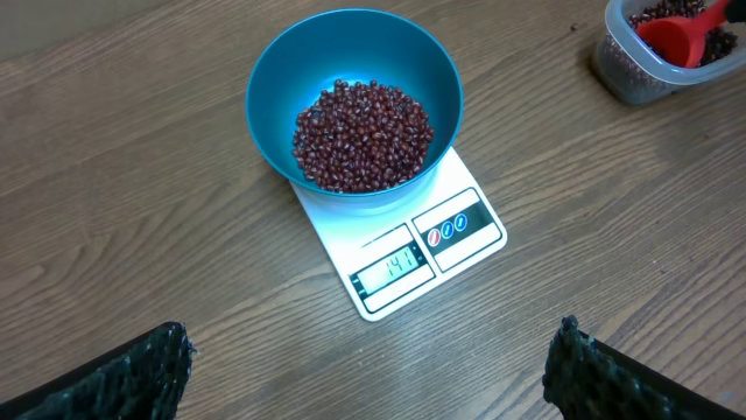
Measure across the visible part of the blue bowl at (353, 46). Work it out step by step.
Actual size ≈ 16.8 cm
Edge pixels: (246, 102), (462, 102)
Apparent size = 462 - 246 = 216 px
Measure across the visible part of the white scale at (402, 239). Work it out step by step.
Actual size ≈ 15.1 cm
Edge pixels: (330, 256), (474, 179)
Apparent size = √((474 - 330)² + (256 - 179)²) = 163 px
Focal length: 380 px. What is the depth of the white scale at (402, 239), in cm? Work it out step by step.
Depth = focal length · actual size / apparent size = 380 · 15.1 / 163 = 35.2 cm
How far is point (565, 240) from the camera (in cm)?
36.2
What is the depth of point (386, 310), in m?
0.327
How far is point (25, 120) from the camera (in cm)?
40.0
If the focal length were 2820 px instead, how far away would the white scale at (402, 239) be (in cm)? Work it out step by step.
Depth = focal length · actual size / apparent size = 2820 · 15.1 / 163 = 261.2 cm
